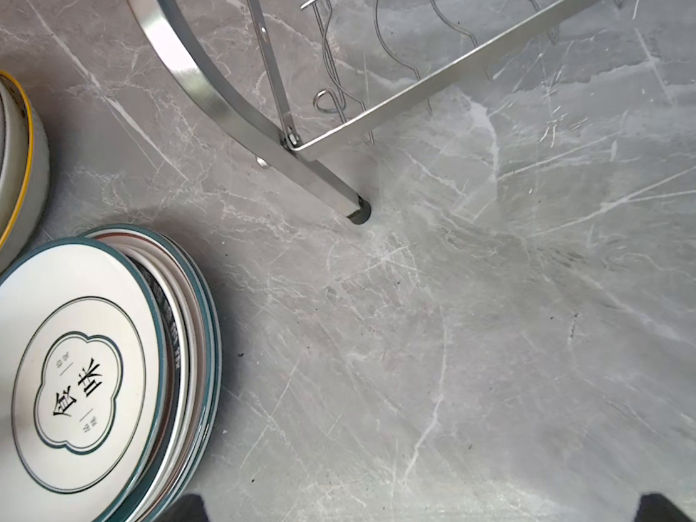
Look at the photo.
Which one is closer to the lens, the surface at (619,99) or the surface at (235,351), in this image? the surface at (619,99)
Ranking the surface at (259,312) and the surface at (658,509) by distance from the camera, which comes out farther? the surface at (259,312)
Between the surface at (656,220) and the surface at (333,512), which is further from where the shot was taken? the surface at (333,512)
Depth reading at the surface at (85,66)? 18.0 in
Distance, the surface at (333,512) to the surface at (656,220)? 9.4 in
